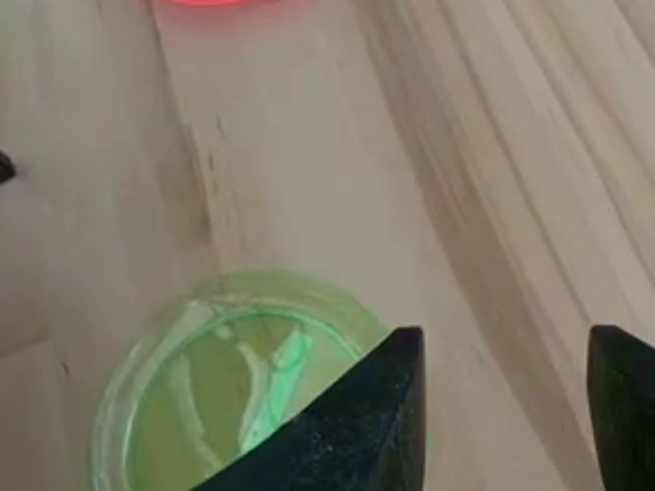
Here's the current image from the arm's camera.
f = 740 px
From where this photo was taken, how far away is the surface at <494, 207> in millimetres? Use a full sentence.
Measured from the camera, the surface at <494, 207> is 373 millimeters away.
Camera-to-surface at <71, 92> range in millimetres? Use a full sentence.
From the look of it, the surface at <71, 92> is 460 millimeters from the camera.
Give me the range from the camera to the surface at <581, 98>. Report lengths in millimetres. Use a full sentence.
Along the camera's viewing axis, the surface at <581, 98> is 384 millimeters out.
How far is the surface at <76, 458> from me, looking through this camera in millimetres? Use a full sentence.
The image puts the surface at <76, 458> at a depth of 376 millimeters.
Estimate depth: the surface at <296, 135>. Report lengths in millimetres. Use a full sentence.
From the lens, the surface at <296, 135> is about 416 millimeters away.
